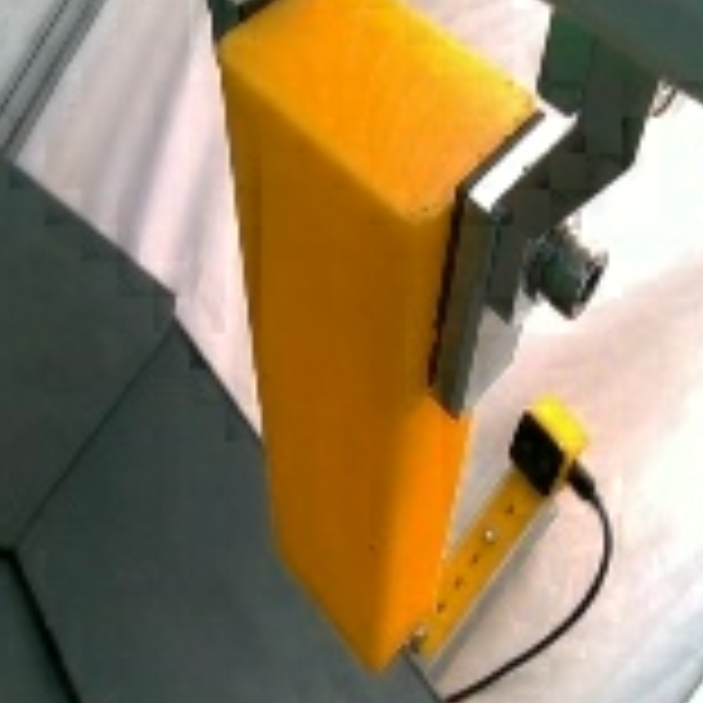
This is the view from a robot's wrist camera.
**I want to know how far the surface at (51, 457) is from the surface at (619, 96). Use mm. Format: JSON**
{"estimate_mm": 501}

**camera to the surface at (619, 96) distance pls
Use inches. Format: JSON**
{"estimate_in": 3.7}

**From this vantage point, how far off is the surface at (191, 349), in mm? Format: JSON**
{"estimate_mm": 632}

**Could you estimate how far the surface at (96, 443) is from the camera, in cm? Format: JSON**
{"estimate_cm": 54.7}

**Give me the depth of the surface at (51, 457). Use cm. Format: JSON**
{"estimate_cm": 51.5}

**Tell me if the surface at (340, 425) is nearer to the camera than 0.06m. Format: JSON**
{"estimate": false}

